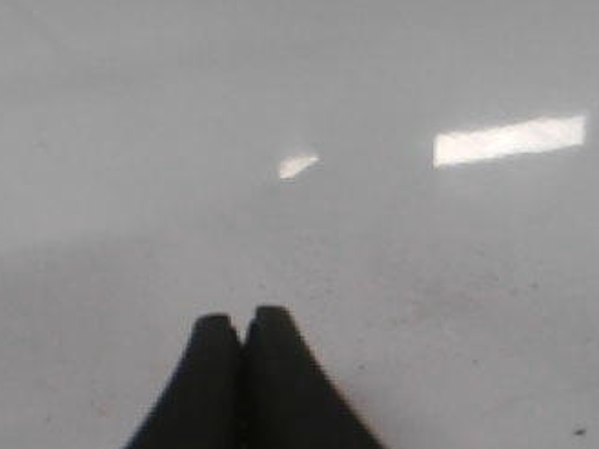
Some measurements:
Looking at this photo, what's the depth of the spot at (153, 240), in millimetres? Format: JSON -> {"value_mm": 185}
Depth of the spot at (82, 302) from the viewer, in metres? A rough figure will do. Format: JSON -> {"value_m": 0.19}
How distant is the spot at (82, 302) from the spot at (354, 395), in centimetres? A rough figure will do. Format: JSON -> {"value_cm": 6}
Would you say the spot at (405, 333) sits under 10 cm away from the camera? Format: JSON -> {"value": false}
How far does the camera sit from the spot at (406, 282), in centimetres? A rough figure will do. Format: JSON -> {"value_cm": 18}
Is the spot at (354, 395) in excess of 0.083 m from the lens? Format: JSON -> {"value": true}
